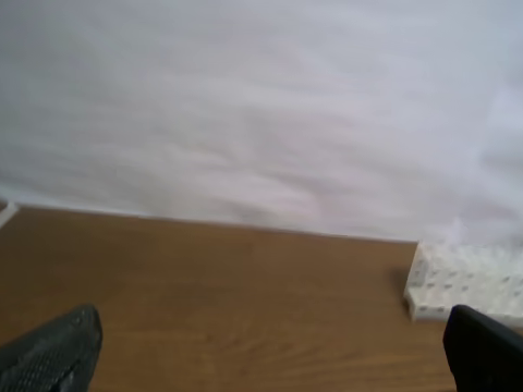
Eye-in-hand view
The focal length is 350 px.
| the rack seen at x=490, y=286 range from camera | 43 centimeters |
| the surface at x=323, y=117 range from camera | 56 centimeters |
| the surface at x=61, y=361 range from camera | 8 centimeters |
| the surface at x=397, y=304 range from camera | 49 centimeters |
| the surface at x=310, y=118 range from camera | 56 centimeters |
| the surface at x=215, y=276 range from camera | 52 centimeters |
